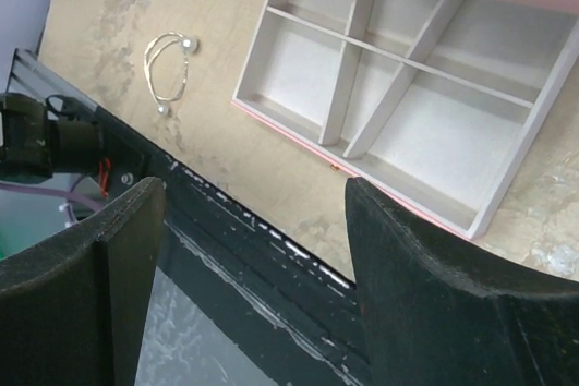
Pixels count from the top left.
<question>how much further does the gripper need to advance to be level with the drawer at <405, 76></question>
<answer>approx. 14.8 cm</answer>
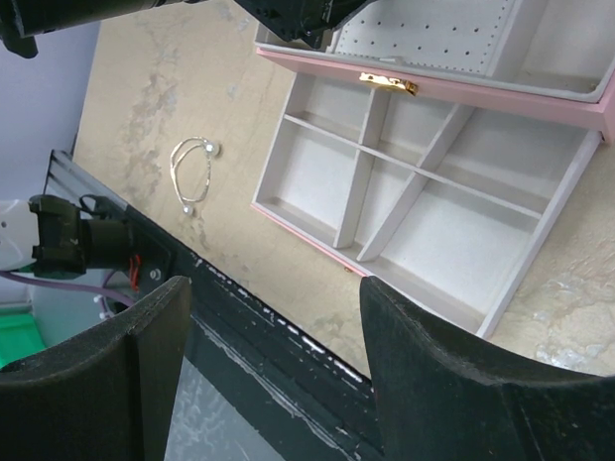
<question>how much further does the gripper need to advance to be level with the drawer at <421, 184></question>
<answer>approx. 13.9 cm</answer>
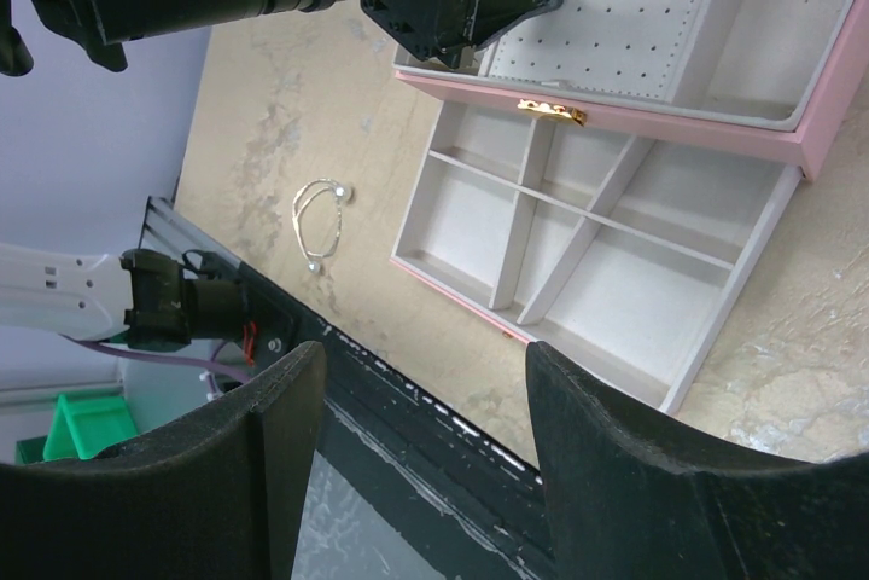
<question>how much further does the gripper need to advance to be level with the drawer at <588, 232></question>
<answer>approx. 14.1 cm</answer>
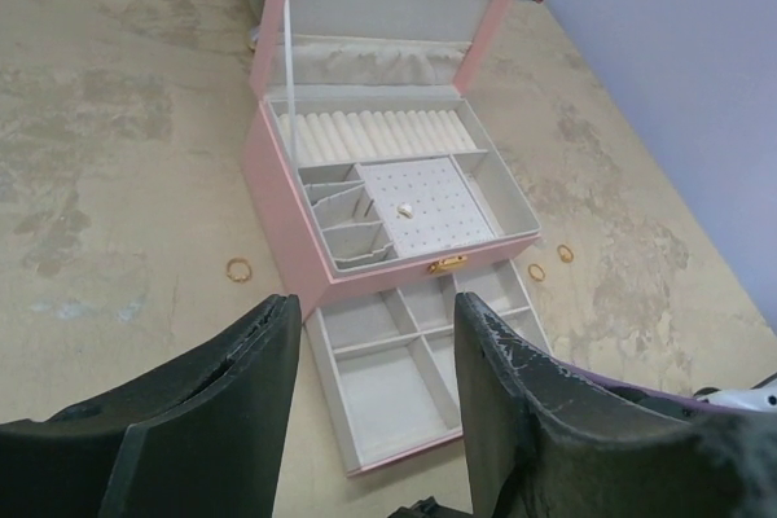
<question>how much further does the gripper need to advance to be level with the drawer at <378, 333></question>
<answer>approx. 16.1 cm</answer>
